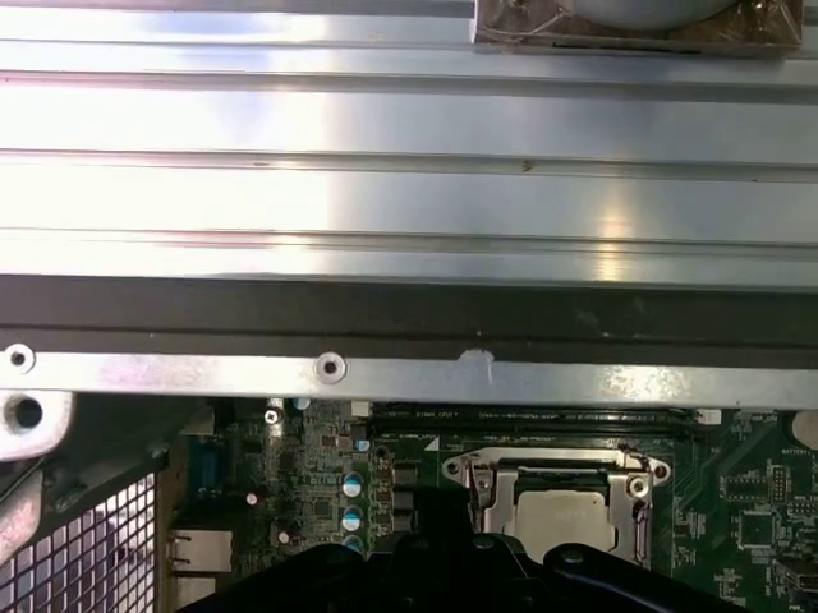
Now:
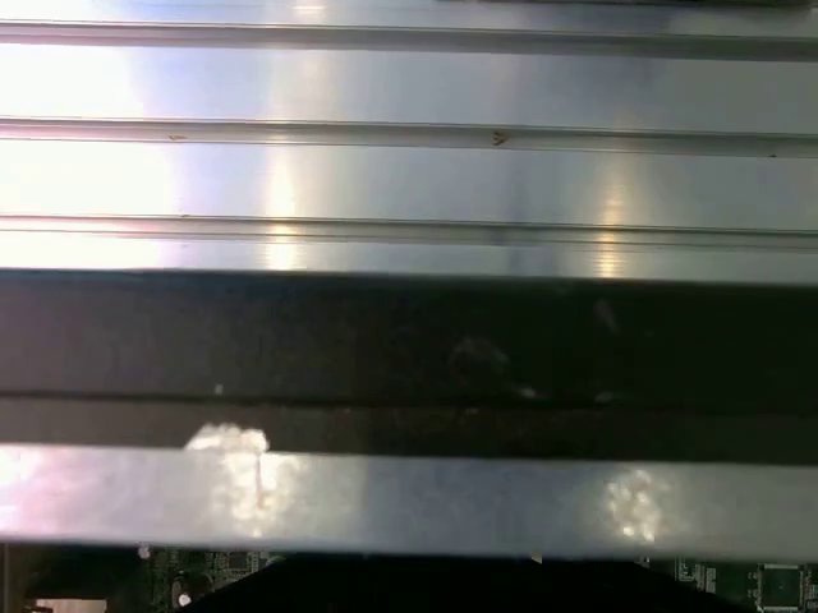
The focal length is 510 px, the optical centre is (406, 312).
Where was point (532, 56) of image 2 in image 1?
[554, 99]
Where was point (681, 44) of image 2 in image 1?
[678, 88]
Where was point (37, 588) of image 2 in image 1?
[176, 523]
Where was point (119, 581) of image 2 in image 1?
[234, 521]
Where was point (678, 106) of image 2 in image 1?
[675, 140]
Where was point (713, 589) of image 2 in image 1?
[702, 533]
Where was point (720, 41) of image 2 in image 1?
[709, 86]
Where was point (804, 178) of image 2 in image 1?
[780, 199]
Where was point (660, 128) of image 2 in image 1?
[660, 158]
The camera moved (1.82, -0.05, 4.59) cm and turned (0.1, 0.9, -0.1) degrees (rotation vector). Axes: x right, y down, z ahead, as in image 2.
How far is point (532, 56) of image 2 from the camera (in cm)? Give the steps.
Same point in image 1: (554, 99)
Lens distortion: small
Without the rotation = (554, 99) rotated by (-0.1, -0.9, 0.1) degrees = (546, 101)
Parallax in y = 101 - 56 = 45 px
Pixels from centre = 101 - 312 = -211 px
Depth = (focal length * move down - pixels from centre * move ahead) / parallax = (510 * (-0.05) - (-211) * 4.59) / 45 = (-25.5 - (-968.49)) / 45 = 942.99 / 45 = 21.0 cm
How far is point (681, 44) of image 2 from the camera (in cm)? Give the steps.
Same point in image 1: (678, 88)
Lens distortion: small
Without the rotation = (678, 88) rotated by (-0.1, -0.9, 0.1) degrees = (668, 91)
Parallax in y = 91 - 44 = 47 px
Pixels from centre = 91 - 312 = -221 px
Depth = (focal length * move down - pixels from centre * move ahead) / parallax = (510 * (-0.05) - (-221) * 4.59) / 47 = (-25.5 - (-1014.39)) / 47 = 988.89 / 47 = 21.0 cm
